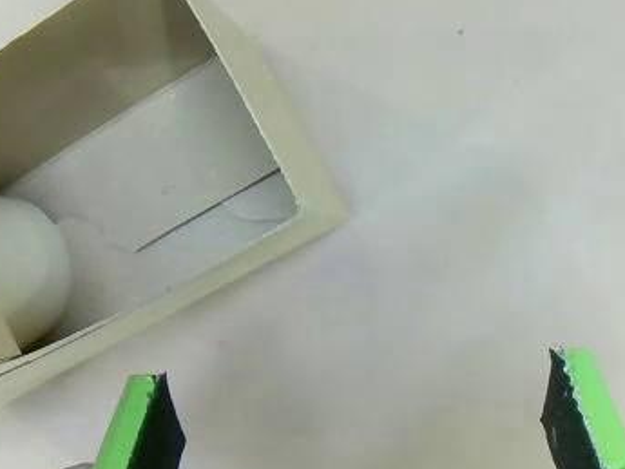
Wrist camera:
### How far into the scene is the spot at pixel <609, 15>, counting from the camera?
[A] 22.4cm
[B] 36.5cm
A

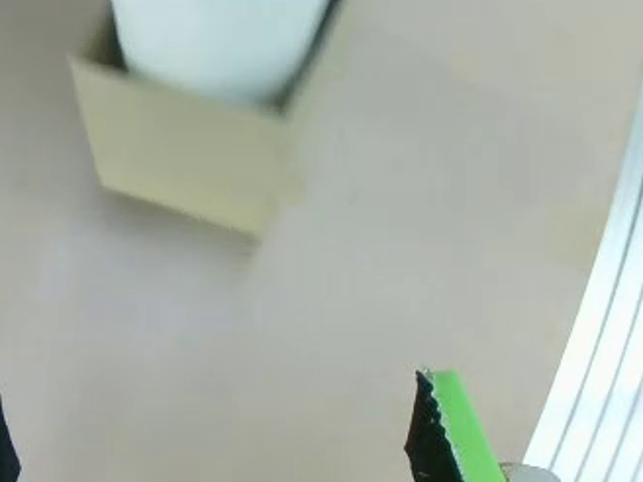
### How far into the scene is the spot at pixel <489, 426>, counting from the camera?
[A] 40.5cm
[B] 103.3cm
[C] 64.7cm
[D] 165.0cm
A

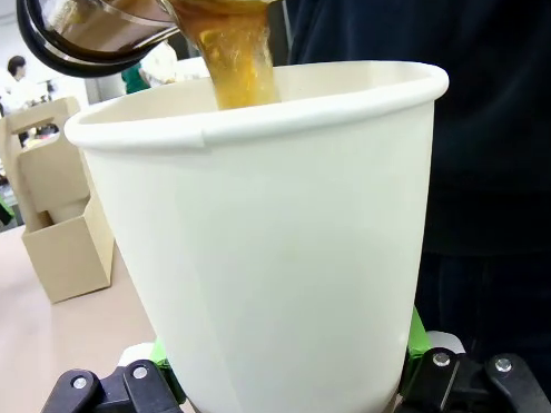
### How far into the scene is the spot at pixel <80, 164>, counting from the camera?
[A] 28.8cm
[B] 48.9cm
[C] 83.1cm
B

